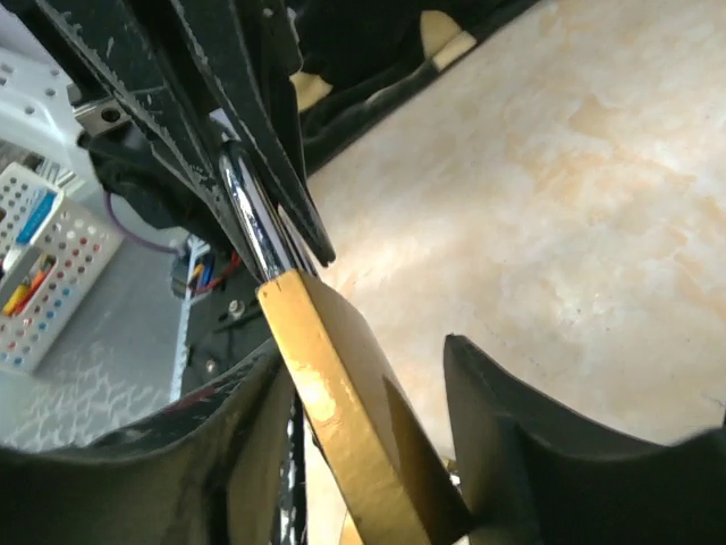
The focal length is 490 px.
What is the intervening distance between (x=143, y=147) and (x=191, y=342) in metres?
0.171

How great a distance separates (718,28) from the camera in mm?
287

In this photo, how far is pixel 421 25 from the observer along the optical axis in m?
0.398

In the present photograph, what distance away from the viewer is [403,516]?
2.85 inches

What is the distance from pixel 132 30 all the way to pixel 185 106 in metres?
0.019

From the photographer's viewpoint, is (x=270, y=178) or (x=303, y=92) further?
(x=303, y=92)

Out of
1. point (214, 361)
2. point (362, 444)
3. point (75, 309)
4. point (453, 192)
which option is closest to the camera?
point (362, 444)

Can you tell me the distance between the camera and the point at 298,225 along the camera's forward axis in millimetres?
131

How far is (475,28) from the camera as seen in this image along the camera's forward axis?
0.401 m

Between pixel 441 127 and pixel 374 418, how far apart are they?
1.118 feet

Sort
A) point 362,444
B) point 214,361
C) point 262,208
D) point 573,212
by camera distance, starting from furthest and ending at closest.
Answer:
point 214,361 > point 573,212 > point 262,208 > point 362,444

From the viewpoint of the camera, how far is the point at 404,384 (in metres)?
0.299

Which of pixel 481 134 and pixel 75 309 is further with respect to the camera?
pixel 75 309

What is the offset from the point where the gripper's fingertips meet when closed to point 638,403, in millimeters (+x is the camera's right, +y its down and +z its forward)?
(126, 40, 74)

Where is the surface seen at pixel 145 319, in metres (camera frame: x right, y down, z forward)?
(-0.213, 0.046, 0.492)

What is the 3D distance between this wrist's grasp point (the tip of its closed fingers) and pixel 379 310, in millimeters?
189

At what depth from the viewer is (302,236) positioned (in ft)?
0.434

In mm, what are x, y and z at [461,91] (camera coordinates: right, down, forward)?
(80, -146, 394)

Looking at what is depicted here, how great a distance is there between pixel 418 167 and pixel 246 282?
0.562 feet

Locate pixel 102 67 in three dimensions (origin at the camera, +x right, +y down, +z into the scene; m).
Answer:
(-0.060, -0.047, 0.116)

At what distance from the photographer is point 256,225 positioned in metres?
0.118

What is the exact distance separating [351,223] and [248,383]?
11.89 inches

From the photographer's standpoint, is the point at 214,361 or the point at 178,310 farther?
the point at 178,310

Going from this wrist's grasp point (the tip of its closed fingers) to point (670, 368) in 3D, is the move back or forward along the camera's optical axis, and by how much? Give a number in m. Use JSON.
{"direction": "forward", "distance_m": 0.072}

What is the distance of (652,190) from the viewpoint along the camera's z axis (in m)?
0.265

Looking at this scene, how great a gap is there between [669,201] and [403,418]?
235 millimetres

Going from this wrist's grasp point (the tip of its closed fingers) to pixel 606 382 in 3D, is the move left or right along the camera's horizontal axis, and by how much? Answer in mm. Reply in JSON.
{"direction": "right", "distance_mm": 117}
